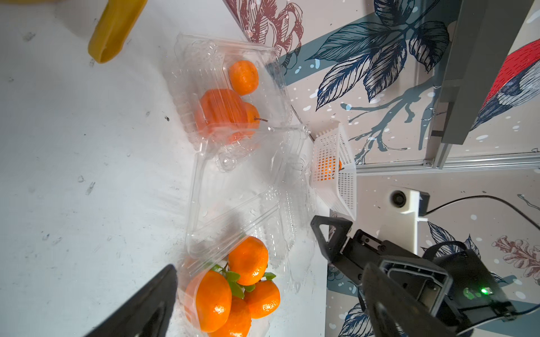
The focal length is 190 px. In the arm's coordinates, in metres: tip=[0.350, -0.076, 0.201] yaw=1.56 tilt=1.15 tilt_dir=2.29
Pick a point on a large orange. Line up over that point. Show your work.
Large orange: pixel (248, 257)
Going straight down, the gripper lands at: (108, 237)
Offset right in the picture ≈ 0.154 m
Offset up in the picture ≈ -0.044 m
Picture right, in the arm's axes = (cos(yaw), sin(yaw)) = (cos(1.56), sin(1.56)) = (0.011, 1.000)
Picture up, in the arm's axes = (-sin(yaw), cos(yaw)) = (-1.000, 0.011)
Move = offset right · picture right + offset up · picture up = 0.154 · (0.011, 1.000) + (-0.044) · (-1.000, 0.011) = (0.046, 0.154) m
Target = tip + move = (0.350, -0.076) + (0.046, 0.154) = (0.396, 0.078) m
Length of the move = √(0.046² + 0.154²) = 0.161 m
Lined up before moving (within 0.02 m)? 0.161 ≥ 0.02, so no
